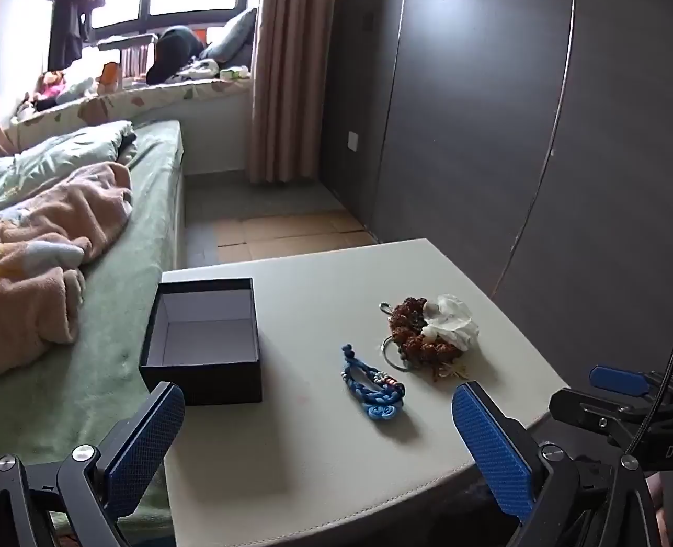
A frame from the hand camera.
* **the surface at 146,535 distance from viewpoint:** 154 mm.
* **depth to the surface at 133,178:** 705 mm.
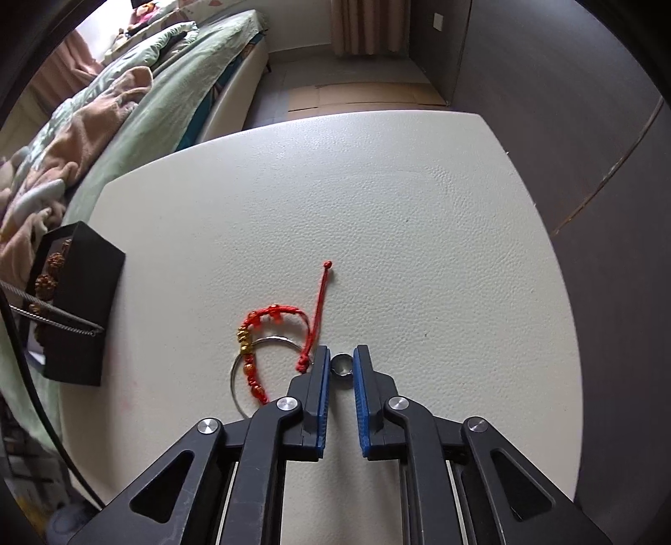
* **the surface at 376,164 distance from viewpoint:** 167 mm.
* **depth to the surface at 125,352:** 136 mm.
